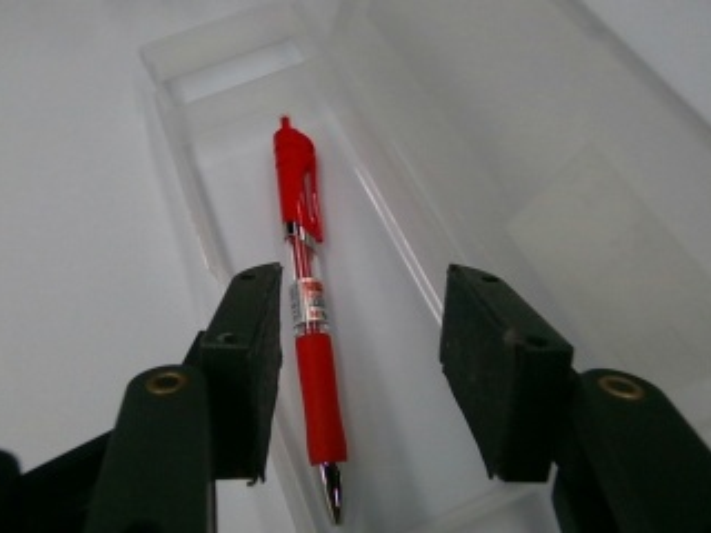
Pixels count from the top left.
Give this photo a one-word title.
Stationery
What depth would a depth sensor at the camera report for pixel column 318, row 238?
0.172 m
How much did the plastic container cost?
Can't tell from the photo
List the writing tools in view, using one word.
Pen
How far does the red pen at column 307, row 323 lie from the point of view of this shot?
0.153 m
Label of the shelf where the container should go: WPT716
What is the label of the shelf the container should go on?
Shelf WPT716
